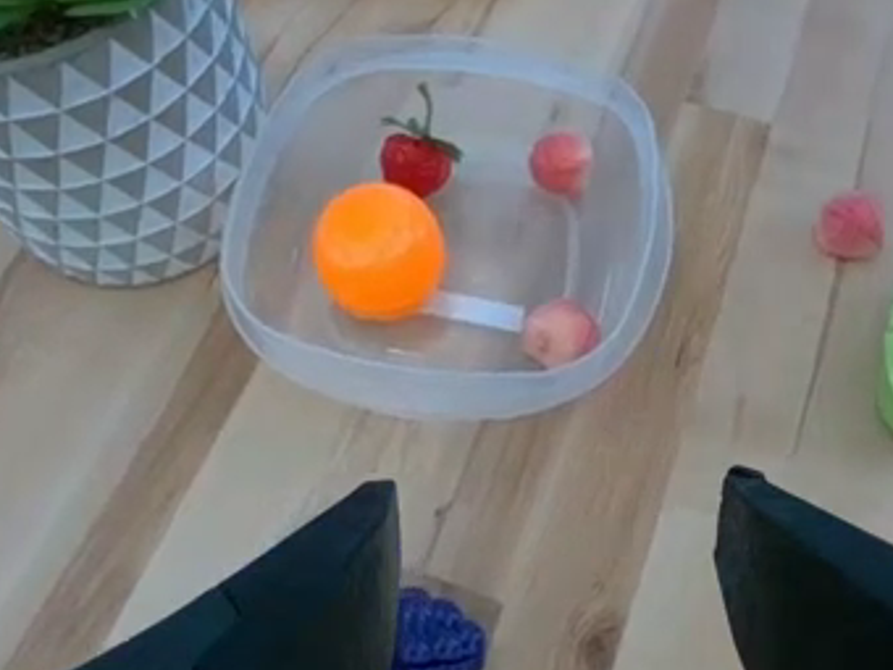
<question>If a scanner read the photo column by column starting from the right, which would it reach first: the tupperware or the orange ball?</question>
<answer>the tupperware</answer>
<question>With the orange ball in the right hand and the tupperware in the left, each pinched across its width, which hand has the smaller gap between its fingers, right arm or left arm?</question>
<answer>right arm</answer>
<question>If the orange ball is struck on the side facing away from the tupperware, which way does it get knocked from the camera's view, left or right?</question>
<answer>right</answer>
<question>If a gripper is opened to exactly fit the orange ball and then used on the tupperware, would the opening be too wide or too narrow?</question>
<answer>too narrow</answer>
